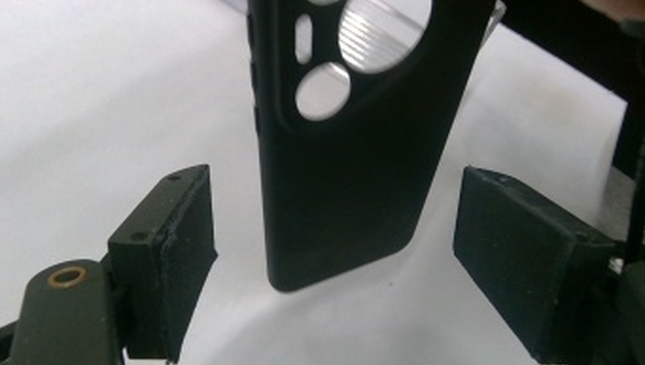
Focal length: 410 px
Operator: Can you tell how far pixel [354, 144] is from the camera (centimeters)? A rough figure will do. Leave out the unit.
Robot: 14
Operator: Estimate the camera's range to pixel [78, 284]. (in centimeters) A rough figure will do. Leave out the unit.
Robot: 6
Operator: How far into the scene is pixel [352, 339], counting from the camera (centimeters)? A rough figure will do. Leave out the unit.
Robot: 22
Operator: distance camera pixel [165, 142]
(in centimeters) A rough figure will do. Leave out the unit.
Robot: 25
Operator: Distance of pixel [307, 110] from the lens (centimeters)? A rough figure will do. Leave out the unit.
Robot: 31
Operator: Can you tell if pixel [600, 82] is closer to the camera than pixel [44, 57]?
Robot: nope
